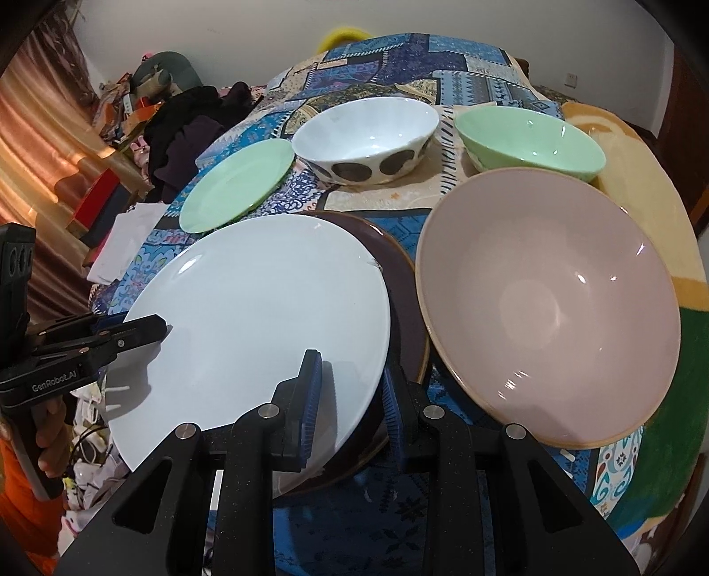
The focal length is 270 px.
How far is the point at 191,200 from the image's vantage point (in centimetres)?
34.0

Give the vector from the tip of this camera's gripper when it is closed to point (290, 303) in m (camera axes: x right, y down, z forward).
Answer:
(-0.030, -0.032, 0.013)

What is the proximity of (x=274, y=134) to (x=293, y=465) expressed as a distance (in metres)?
0.46

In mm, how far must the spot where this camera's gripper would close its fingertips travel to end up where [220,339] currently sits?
77

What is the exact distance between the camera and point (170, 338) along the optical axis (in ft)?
0.51

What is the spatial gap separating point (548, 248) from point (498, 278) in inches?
1.70

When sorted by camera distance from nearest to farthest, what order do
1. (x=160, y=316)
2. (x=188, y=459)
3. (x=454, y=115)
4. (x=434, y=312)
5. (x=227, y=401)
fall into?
(x=188, y=459)
(x=434, y=312)
(x=227, y=401)
(x=160, y=316)
(x=454, y=115)

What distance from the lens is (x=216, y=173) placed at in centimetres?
36.3

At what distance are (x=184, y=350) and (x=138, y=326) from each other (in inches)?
1.52

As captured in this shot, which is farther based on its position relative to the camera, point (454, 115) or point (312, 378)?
point (454, 115)

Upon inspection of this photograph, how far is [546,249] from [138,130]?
68.25 inches

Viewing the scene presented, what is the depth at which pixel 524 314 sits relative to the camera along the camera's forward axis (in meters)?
0.13

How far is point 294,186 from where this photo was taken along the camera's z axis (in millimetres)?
264

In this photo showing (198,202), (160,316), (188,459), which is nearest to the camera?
(188,459)

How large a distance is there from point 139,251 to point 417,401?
0.43m

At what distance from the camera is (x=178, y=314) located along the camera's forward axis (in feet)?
0.54

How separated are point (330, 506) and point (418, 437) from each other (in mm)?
78

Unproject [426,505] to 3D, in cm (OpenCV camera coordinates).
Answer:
(3.6, 9.5, 9.2)

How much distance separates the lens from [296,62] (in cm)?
107.6

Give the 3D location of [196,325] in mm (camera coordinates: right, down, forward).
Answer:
(-96, 20, 156)

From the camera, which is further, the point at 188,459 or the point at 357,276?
the point at 357,276

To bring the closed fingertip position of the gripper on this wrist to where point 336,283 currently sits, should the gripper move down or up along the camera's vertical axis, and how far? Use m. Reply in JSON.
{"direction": "up", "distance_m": 0.042}

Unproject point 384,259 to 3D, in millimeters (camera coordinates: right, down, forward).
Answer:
(22, -20, 155)

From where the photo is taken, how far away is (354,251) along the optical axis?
135 millimetres

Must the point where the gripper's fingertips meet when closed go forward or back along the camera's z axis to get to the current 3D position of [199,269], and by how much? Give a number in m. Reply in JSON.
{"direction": "forward", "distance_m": 0.048}

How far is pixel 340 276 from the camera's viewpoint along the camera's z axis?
0.442ft
